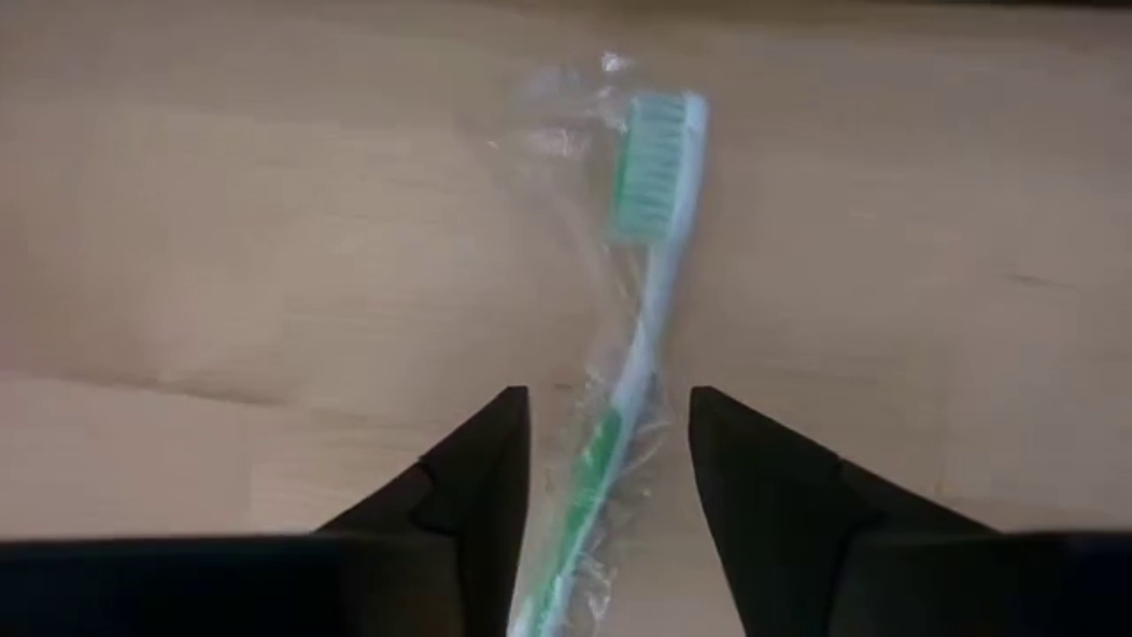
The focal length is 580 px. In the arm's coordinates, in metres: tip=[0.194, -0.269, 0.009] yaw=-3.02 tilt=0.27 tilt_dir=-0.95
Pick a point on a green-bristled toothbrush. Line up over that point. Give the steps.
Green-bristled toothbrush: at (665, 135)
Spot straight below the gripper: (623, 384)
Error right in the image ≈ 0.009 m
Error up in the image ≈ 0.054 m
Image right, in the arm's axes = (cos(yaw), sin(yaw)) = (cos(-3.02), sin(-3.02)) = (-0.993, -0.121)
Image up, in the arm's axes = (-sin(yaw), cos(yaw)) = (0.121, -0.993)
Move = error right * image right + error up * image up = 0.009 * (-0.993, -0.121) + 0.054 * (0.121, -0.993) = (-0.002, -0.055) m
Target = tip + move = (0.194, -0.269) + (-0.002, -0.055) = (0.192, -0.324) m
Distance to move = sqrt((-0.002)^2 + (-0.055)^2) = 0.055 m
Lined up before moving (within 0.02 m)? 0.055 >= 0.02, so no
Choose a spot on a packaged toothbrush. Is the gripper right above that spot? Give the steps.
Packaged toothbrush: at (604, 140)
Spot straight below the gripper: (623, 384)
Error right in the image ≈ -0.004 m
Error up in the image ≈ 0.054 m
Image right, in the arm's axes = (cos(yaw), sin(yaw)) = (cos(-3.02), sin(-3.02)) = (-0.993, -0.121)
Image up, in the arm's axes = (-sin(yaw), cos(yaw)) = (0.121, -0.993)
Move = error right * image right + error up * image up = -0.004 * (-0.993, -0.121) + 0.054 * (0.121, -0.993) = (0.011, -0.053) m
Target = tip + move = (0.194, -0.269) + (0.011, -0.053) = (0.205, -0.322) m
Distance to move = sqrt(0.011^2 + (-0.053)^2) = 0.054 m
Lined up (within 0.02 m)? 0.054 >= 0.02, so no
